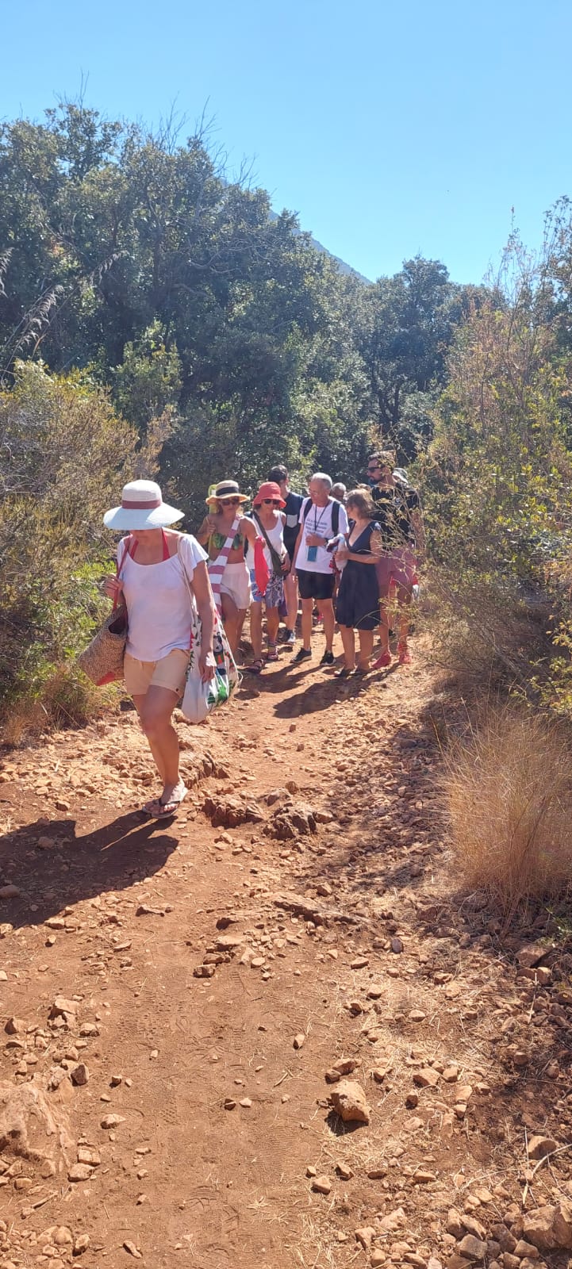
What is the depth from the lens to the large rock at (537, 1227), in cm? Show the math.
Opposite edges: (542, 1206), (542, 1250)
True span parallel to the image plane ~ 10.9 cm
Apparent span = 1250 - 1206 = 44 px
Focal length ~ 910 px
Depth = focal length * true span / apparent span = 910 * 10.9 / 44 = 225.4 cm
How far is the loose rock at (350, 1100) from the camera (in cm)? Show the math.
Opposite edges: (349, 1080), (349, 1123)
True span parallel to the image plane ~ 12.8 cm
Apparent span = 1123 - 1080 = 43 px
Depth = focal length * true span / apparent span = 910 * 12.8 / 43 = 270.9 cm
